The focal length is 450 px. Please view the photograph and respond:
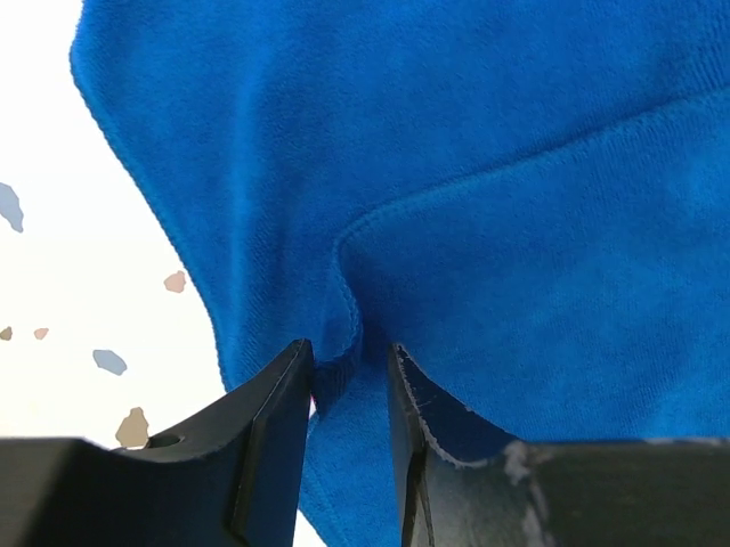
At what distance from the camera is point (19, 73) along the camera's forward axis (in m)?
0.15

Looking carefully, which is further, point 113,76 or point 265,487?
point 113,76

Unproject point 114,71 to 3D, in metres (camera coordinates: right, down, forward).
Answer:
(-0.081, -0.065, 0.138)

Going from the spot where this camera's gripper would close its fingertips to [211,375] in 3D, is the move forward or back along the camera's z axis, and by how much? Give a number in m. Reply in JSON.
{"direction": "forward", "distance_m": 0.041}

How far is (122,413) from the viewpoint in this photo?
201 millimetres

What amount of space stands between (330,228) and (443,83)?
0.191 feet

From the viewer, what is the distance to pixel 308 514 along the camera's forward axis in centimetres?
20.8

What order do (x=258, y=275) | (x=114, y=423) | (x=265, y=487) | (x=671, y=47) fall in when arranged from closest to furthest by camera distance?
(x=265, y=487) < (x=671, y=47) < (x=258, y=275) < (x=114, y=423)

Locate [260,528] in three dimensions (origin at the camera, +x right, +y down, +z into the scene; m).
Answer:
(-0.019, 0.043, 0.076)

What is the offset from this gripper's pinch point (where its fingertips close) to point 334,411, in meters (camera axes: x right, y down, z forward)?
(-0.007, 0.030, 0.031)

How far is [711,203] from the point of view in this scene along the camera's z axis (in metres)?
0.13

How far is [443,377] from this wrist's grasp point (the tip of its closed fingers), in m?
0.04

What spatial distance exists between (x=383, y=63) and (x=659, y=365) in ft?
0.47

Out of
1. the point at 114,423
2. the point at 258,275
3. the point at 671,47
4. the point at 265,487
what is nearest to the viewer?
the point at 265,487

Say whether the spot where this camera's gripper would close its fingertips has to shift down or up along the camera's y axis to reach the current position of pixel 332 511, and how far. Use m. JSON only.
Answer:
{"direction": "down", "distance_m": 0.084}

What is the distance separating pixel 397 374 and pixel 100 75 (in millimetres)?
130

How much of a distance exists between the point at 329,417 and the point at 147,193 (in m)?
0.11

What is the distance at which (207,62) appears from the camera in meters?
0.14

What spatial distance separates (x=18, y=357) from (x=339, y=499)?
0.514 feet

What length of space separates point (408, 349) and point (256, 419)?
0.09 meters

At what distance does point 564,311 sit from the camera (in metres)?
0.15

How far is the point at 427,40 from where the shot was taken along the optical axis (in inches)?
5.17

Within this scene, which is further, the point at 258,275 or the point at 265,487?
the point at 258,275

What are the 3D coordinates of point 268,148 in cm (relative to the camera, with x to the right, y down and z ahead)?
(-3.4, -4.2, 14.3)

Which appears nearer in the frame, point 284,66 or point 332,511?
point 284,66

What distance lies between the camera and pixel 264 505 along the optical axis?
0.254 feet

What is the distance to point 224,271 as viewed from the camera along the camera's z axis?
0.16 meters
